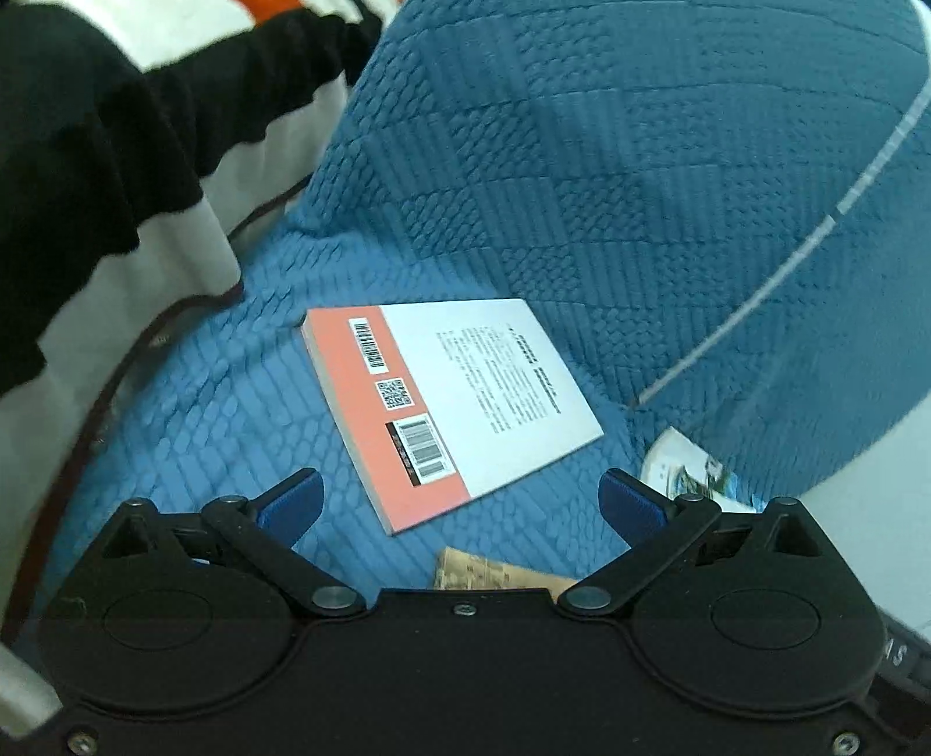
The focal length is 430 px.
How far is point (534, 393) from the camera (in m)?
0.342
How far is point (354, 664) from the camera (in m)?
0.045
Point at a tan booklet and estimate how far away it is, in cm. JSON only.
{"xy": [496, 571], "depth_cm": 24.1}
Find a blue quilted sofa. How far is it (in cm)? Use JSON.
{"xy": [582, 174], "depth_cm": 29.7}
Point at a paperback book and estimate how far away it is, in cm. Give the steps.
Pixel: (453, 400)
Edges: (413, 303), (496, 488)
Size in pixels = √((496 - 413)² + (488 - 303)²) = 203 px
Actual size ≈ 14.8 cm
Depth = focal length · actual size / size in pixels = 430 · 14.8 / 203 = 31.3 cm
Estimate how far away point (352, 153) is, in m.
0.290
